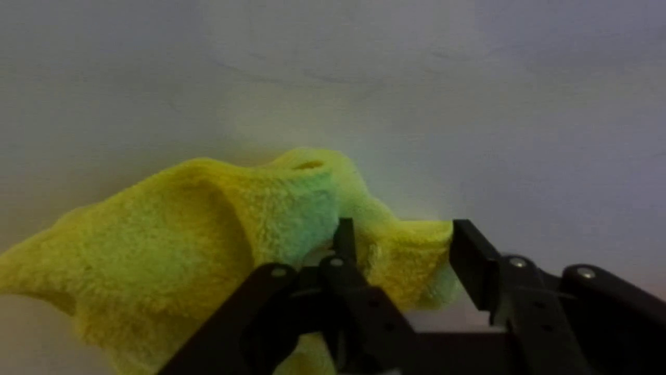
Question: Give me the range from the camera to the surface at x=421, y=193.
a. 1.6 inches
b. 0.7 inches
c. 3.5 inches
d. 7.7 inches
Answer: d. 7.7 inches

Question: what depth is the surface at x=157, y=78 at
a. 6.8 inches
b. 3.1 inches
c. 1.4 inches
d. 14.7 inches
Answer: a. 6.8 inches

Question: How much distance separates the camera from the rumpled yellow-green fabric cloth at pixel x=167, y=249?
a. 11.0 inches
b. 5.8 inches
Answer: b. 5.8 inches

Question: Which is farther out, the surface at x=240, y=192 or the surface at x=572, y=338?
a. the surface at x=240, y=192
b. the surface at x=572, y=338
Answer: a. the surface at x=240, y=192

